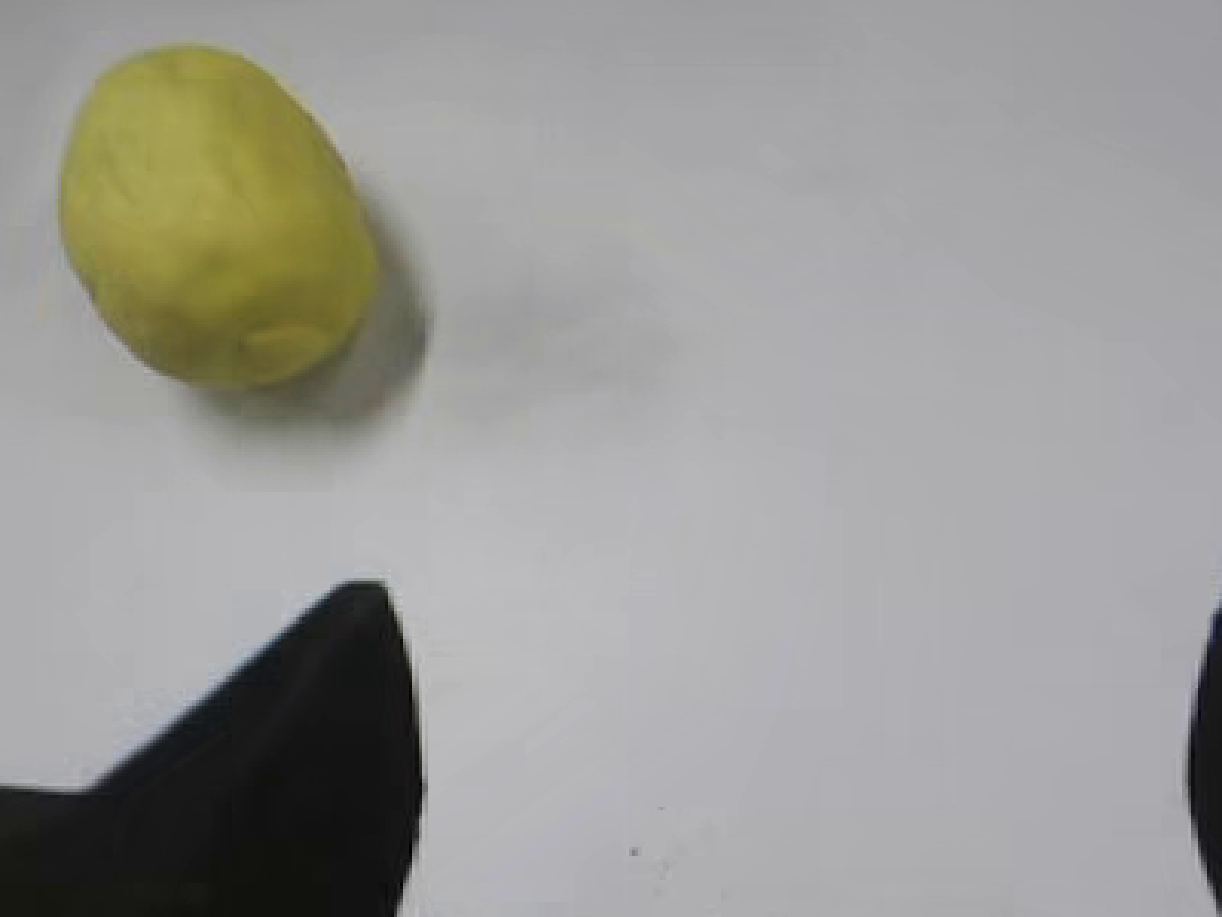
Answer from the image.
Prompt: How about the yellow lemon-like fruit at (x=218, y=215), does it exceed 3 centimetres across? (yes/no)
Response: Yes

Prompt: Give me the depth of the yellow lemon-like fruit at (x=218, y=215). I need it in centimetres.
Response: 31.4 centimetres

